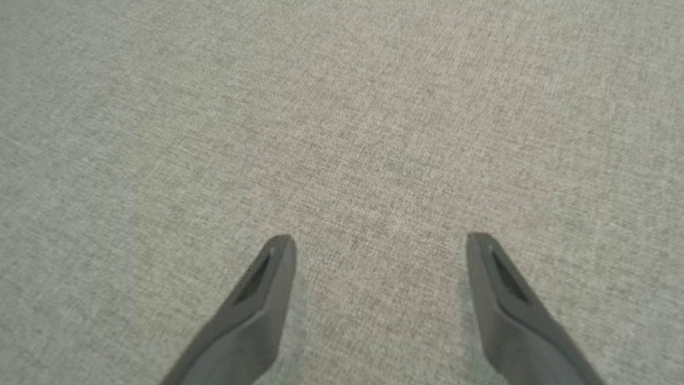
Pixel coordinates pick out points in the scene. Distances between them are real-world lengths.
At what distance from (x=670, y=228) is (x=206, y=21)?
0.193m

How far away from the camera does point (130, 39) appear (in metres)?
0.195

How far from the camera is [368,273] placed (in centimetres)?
11.9

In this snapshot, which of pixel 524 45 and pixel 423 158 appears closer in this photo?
pixel 423 158

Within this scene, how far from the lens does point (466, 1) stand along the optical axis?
0.608 ft

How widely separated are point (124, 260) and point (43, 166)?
5.8cm

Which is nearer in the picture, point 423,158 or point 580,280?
point 580,280

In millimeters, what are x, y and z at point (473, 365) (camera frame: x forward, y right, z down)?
(103, 33, 43)

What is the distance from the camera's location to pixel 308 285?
12.0 centimetres

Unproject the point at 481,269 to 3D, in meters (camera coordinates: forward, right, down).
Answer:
(0.092, 0.031, 0.017)

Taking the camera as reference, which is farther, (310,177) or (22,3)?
(22,3)

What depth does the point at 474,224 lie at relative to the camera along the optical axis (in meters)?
0.123

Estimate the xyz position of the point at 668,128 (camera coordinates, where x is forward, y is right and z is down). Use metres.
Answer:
(0.134, 0.107, -0.021)

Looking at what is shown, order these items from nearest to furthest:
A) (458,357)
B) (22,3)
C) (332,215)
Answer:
(458,357) → (332,215) → (22,3)

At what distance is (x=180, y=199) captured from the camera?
14.2cm

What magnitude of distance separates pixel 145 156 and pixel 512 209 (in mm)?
124

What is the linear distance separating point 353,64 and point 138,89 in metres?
0.086

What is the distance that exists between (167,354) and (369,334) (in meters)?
0.055

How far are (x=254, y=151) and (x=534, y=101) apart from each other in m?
0.098

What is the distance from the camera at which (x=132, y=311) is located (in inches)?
4.91

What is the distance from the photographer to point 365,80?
16.2cm

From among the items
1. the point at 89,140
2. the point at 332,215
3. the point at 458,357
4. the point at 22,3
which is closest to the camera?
the point at 458,357

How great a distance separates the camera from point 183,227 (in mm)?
136
